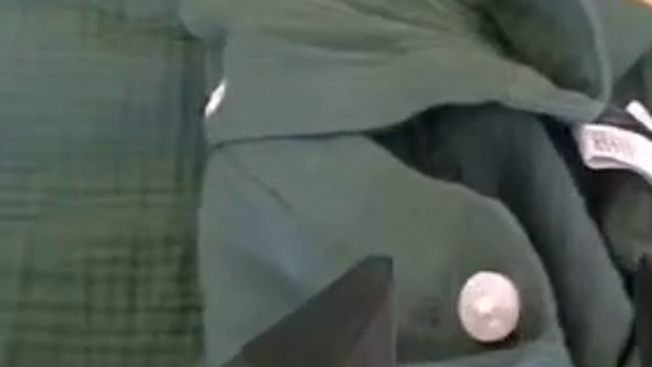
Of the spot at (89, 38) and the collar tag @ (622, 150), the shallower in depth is the collar tag @ (622, 150).
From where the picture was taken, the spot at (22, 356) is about 18.6 cm away.
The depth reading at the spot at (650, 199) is 20.0 cm.
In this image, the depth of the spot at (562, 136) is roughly 19.5 cm.
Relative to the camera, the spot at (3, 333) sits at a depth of 18.8 cm.
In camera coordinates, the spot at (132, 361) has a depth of 18.7 cm.
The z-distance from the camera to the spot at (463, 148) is 18.7 cm.
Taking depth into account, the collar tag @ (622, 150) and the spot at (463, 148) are 4.4 cm apart.
